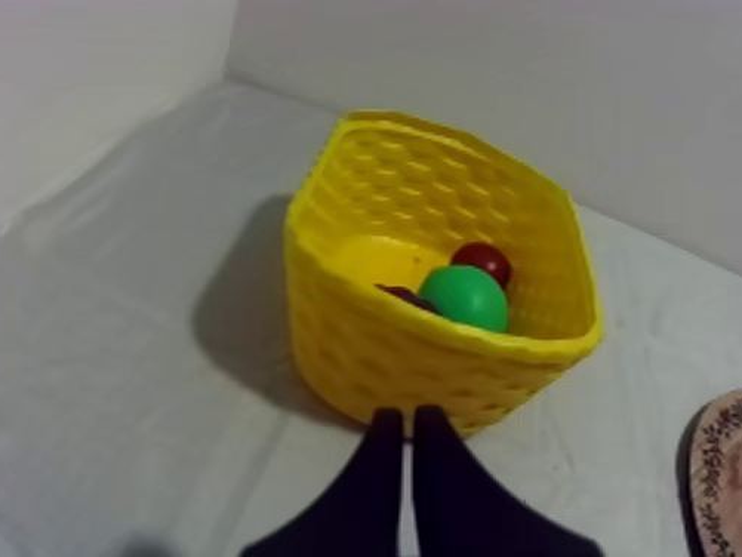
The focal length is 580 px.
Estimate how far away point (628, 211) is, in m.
0.633
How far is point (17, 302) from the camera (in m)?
0.342
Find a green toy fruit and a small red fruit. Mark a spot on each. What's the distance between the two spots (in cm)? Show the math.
Green toy fruit: pixel (462, 291), depth ≈ 36.7 cm
Small red fruit: pixel (473, 251), depth ≈ 43.2 cm
Difference across the image ≈ 3.3 cm
Depth difference = 43.2 − 36.7 = 6.5 cm
Distance = √(difference across the image² + depth difference²) = √(3.3² + 6.5²) = 7.3 cm
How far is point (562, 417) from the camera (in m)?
0.367
